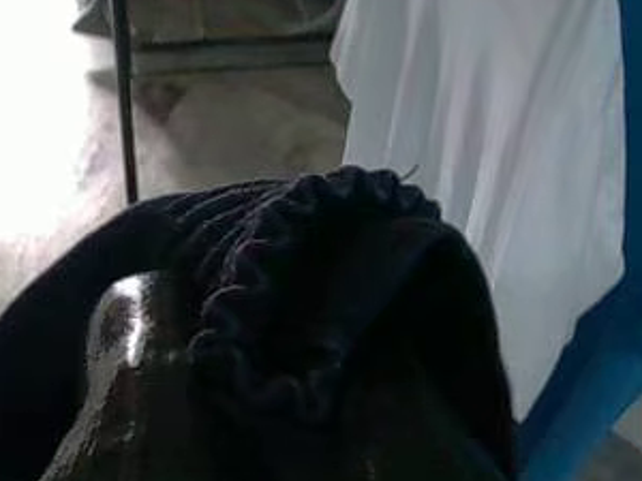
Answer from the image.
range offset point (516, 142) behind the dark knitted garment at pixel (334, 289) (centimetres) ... 58
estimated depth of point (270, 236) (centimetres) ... 7
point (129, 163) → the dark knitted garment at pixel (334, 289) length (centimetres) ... 111
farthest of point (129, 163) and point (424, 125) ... point (129, 163)
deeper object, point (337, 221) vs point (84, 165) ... point (84, 165)
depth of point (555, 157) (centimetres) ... 60
